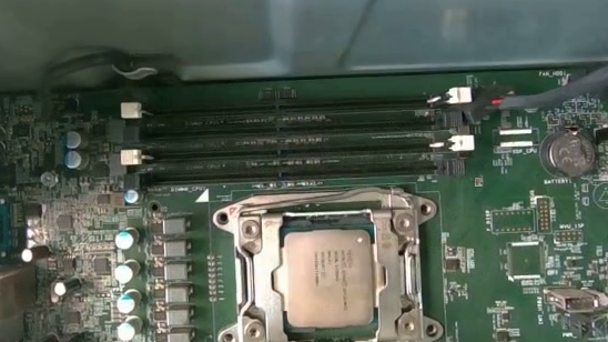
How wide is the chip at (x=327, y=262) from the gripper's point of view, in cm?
Approx. 3.8 cm

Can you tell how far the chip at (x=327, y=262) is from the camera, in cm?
Approx. 19.6 cm

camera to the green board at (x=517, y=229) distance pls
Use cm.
Approx. 20.4 cm

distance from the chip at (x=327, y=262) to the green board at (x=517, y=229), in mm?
Approx. 90 mm

